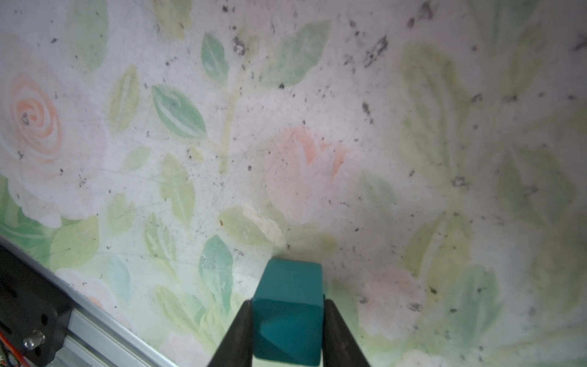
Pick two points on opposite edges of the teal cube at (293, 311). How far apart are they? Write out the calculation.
True span ≈ 2.9 cm
Edge pixels: (252, 309), (323, 314)
Apparent span = √((323 - 252)² + (314 - 309)²) = 71 px
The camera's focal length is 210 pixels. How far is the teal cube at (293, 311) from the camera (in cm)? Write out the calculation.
Depth = focal length · true span / apparent span = 210 · 2.9 / 71 = 8.6 cm
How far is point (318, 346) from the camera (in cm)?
8.4
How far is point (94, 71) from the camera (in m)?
0.116
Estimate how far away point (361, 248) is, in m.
0.105
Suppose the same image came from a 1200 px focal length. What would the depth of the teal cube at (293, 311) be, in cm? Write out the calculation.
Depth = focal length · true span / apparent span = 1200 · 2.9 / 71 = 49.0 cm
